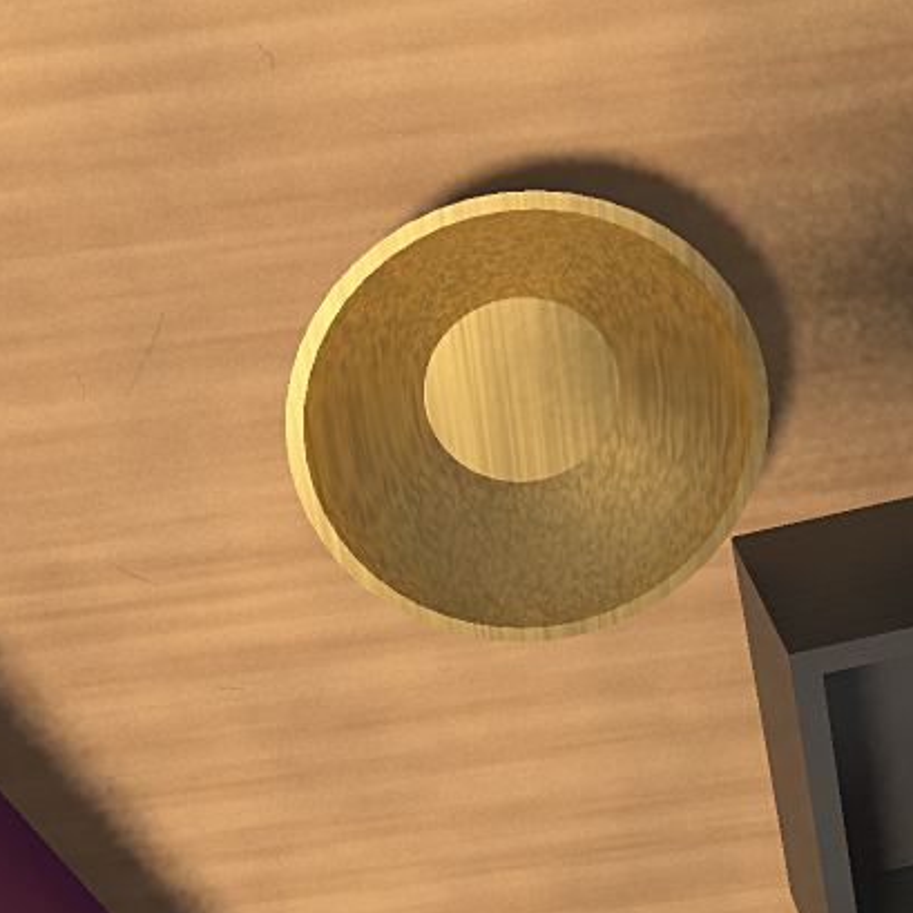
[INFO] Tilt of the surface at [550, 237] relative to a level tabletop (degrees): 45°
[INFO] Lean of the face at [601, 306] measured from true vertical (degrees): 51°
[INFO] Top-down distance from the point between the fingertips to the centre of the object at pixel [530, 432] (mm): 3 millimetres
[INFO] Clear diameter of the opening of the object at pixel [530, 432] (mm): 81 millimetres
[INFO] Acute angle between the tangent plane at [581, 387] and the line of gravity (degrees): 90°
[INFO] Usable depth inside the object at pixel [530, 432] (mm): 21 millimetres
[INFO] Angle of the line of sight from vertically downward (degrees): 23°
